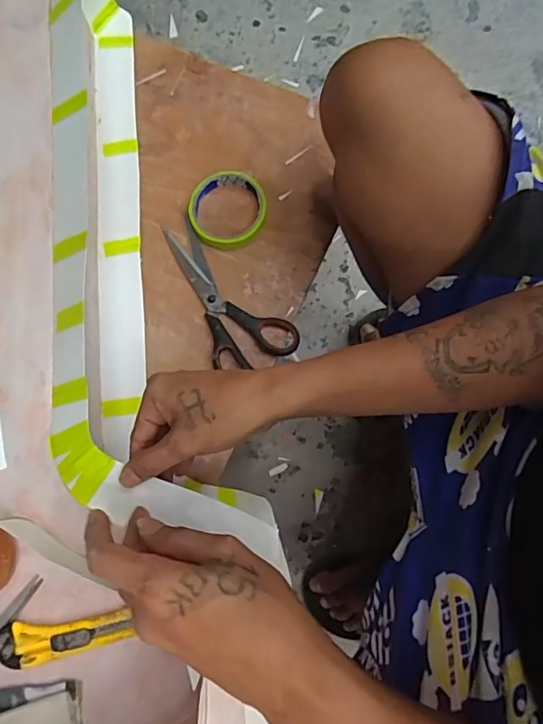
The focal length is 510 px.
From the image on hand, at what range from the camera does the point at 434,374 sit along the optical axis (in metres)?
0.353

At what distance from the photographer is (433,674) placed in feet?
1.298

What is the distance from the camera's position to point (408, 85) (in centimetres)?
40.9

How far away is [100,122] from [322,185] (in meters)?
0.287

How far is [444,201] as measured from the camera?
410 millimetres

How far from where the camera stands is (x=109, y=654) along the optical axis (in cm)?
45.2

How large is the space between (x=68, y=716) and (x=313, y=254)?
50.4cm

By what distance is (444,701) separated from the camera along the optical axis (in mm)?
385

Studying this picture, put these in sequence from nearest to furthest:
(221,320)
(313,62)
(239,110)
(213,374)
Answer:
(213,374) < (221,320) < (239,110) < (313,62)

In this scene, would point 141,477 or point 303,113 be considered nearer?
point 141,477

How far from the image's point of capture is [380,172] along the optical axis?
414mm

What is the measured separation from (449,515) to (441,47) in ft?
2.893

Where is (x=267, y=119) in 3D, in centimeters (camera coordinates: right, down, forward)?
(-0.5, -29.4, 61.8)

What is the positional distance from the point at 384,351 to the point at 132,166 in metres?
0.421

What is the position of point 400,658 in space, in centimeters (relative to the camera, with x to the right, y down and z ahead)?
(10.8, 24.8, 42.7)

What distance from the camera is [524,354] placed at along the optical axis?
13.62 inches

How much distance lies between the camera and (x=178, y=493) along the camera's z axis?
15.29 inches

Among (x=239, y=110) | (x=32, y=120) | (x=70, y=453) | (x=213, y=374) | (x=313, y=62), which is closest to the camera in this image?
(x=213, y=374)

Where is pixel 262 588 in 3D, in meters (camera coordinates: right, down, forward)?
(-0.005, 0.122, 0.275)

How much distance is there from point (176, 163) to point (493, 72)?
0.662 meters

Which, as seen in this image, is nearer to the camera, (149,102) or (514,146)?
(514,146)

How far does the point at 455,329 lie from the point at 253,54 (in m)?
0.818

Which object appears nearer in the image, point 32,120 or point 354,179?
point 354,179
